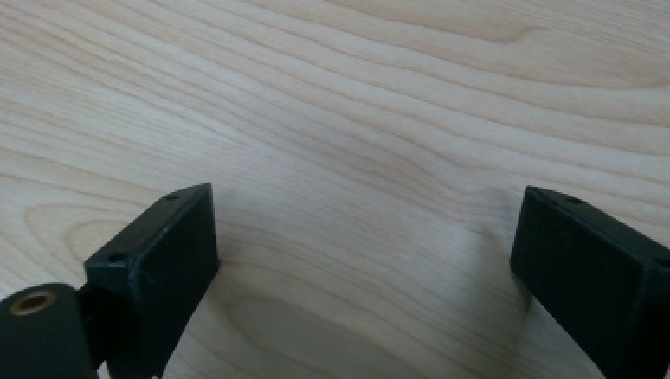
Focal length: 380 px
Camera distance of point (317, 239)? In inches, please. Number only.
4.1
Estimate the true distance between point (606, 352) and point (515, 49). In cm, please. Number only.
10.4
